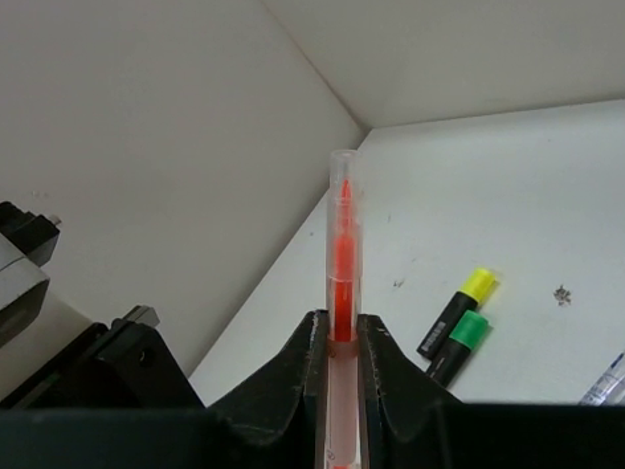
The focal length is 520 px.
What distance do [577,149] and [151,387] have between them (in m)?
0.521

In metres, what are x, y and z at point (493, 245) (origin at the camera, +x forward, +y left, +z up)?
(0.544, -0.192, -0.012)

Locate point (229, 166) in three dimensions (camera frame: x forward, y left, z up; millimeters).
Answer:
(815, 126, 104)

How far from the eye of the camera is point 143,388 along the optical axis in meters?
0.197

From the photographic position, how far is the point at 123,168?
728 mm

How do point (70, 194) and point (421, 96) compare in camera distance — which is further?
point (421, 96)

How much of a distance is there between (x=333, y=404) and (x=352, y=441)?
1.7cm

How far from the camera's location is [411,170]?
0.754 metres

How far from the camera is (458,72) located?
0.694 metres

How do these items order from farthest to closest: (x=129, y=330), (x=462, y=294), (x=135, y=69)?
(x=135, y=69), (x=462, y=294), (x=129, y=330)

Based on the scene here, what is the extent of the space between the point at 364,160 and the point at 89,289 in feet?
1.514

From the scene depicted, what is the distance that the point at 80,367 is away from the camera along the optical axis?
0.626 feet

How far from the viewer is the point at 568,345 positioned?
41.0 centimetres

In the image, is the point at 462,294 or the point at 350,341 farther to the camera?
the point at 462,294

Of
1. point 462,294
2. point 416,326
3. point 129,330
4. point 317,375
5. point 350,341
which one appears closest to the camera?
point 317,375

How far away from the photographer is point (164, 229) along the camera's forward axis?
0.767 meters

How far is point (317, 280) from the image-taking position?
0.727 metres

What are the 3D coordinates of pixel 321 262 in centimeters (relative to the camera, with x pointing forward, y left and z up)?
(75.2, -1.3, -4.1)

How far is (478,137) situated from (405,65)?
0.495 ft

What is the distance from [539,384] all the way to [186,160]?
56.8cm

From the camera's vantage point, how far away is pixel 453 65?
69.1 cm

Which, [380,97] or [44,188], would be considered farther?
[380,97]

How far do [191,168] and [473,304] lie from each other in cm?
46.8
